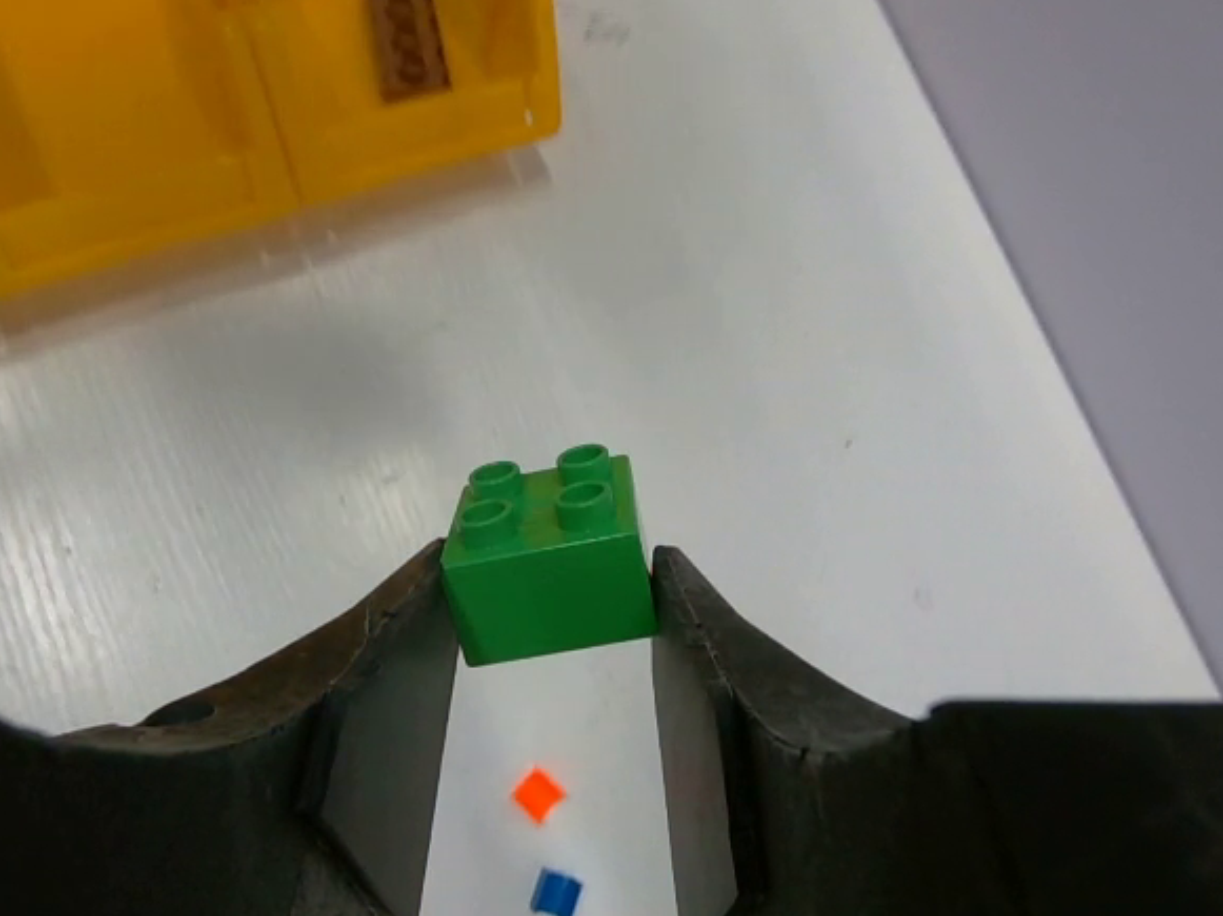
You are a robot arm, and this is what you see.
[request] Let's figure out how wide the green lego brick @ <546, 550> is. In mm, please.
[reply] It's about 32 mm across.
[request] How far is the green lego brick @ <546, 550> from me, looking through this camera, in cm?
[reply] Its depth is about 13.0 cm.
